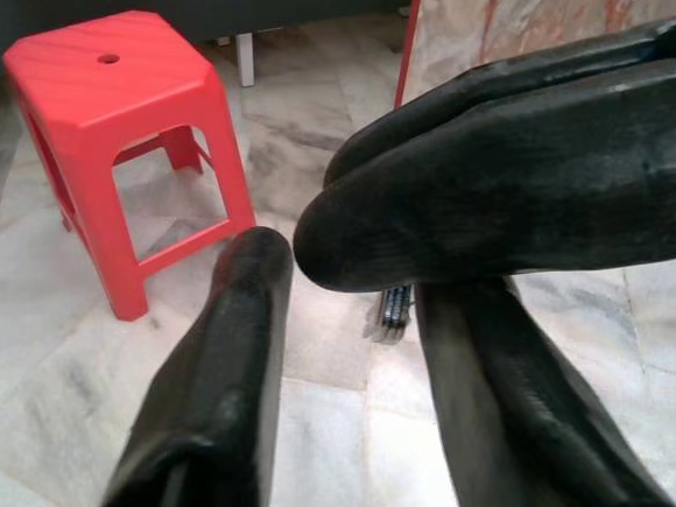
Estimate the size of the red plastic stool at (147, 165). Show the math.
Physical size: about 45.1 cm
Opposite edges: (92, 20), (183, 257)
Apparent size = sqrt((183 - 92)^2 + (257 - 20)^2) = 254 px
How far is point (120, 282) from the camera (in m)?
0.896
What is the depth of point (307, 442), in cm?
85.0
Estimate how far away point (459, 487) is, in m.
0.070
